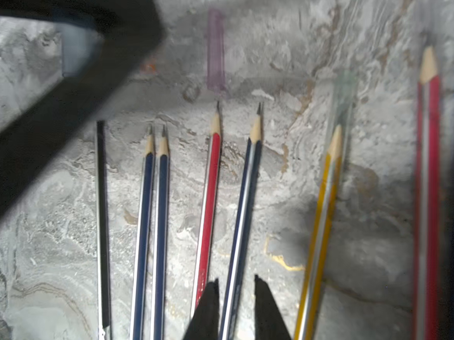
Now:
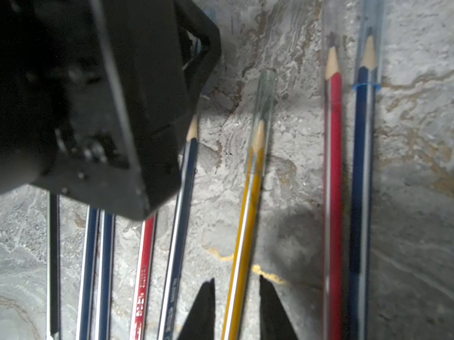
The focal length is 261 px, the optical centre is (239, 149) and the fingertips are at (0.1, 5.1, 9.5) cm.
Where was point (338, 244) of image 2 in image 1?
[433, 265]
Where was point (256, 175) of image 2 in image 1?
[333, 184]
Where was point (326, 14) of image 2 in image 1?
[419, 9]
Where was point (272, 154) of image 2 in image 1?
[349, 162]
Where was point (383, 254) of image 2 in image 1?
out of view
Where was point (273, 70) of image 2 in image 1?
[351, 70]
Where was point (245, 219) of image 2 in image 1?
[318, 229]
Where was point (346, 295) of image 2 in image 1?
[440, 320]
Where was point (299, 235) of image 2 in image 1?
[382, 250]
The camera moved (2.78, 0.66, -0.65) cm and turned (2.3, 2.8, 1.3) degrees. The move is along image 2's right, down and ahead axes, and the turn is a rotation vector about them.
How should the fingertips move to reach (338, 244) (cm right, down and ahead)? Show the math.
Same point in image 1: (433, 265)
Lens distortion: small
With the camera's turn undone = (433, 265) rotated by (-2.3, -2.8, -1.3) degrees = (420, 269)
Parallax in x = 420 − 338 = 82 px
Pixels from centre = 420 − 239 = 181 px
Depth = (focal length × move right − pixels from centre × move ahead) / parallax = (261 × 2.78 − 181 × (-0.65)) / 82 = (725.58 − (-117.65)) / 82 = 843.23 / 82 = 10.3 cm
Right of the camera ≈ 3.9 cm
Down from the camera ≈ 3.5 cm
Offset = (right, down, depth) − fingertips = (3.9, 3.5, 10.3) − (0.1, 5.1, 9.5) = (3.8, -1.6, 0.8) cm
Between the fingers? maybe
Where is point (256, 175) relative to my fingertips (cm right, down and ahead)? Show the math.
Same point in image 1: (333, 184)
Lens distortion: small
With the camera's turn undone = (333, 184) rotated by (-2.3, -2.8, -1.3) degrees = (320, 192)
Parallax in x = 320 − 256 = 64 px
Pixels from centre = 320 − 239 = 81 px
Depth = (focal length × move right − pixels from centre × move ahead) / parallax = (261 × 2.78 − 81 × (-0.65)) / 64 = (725.58 − (-52.65)) / 64 = 778.23 / 64 = 12.2 cm
Right of the camera = (x − centre x) × depth / focal length = (256 − 239) × 12.2 / 261 = 0.8 cm
Down from the camera = (y − centre y) × depth / focal length = (175 − 149) × 12.2 / 261 = 1.2 cm
Offset = (right, down, depth) − fingertips = (0.8, 1.2, 12.2) − (0.1, 5.1, 9.5) = (0.7, -3.9, 2.7) cm
Between the fingers? no
